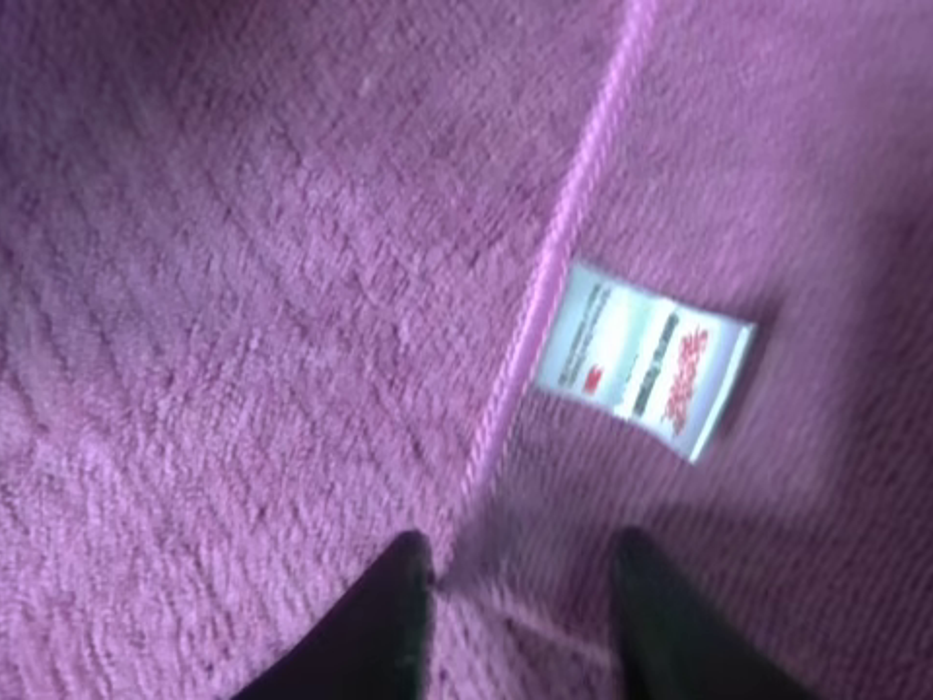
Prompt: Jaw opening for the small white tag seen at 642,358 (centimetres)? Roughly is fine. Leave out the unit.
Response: 2

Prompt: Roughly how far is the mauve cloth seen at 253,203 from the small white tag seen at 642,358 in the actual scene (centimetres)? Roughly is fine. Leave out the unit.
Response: 7

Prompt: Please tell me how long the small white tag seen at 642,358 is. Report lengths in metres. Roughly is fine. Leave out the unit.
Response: 0.03

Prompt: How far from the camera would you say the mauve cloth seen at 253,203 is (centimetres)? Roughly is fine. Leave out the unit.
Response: 11

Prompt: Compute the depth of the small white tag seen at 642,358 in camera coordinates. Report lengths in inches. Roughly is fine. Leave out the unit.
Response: 4

